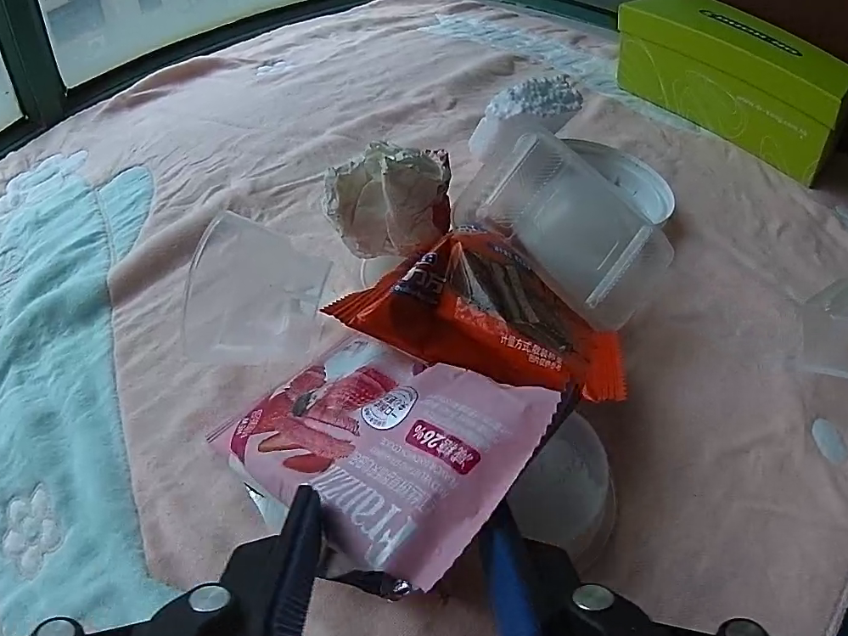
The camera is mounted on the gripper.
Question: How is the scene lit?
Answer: Dim, soft light

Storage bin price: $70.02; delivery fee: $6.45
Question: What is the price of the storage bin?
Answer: The storage bin costs $70.02.

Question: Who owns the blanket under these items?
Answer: The photo can't tell me that.

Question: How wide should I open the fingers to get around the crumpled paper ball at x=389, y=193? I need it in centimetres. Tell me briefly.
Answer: 5.2 cm or so.

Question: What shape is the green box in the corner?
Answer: Rectangular

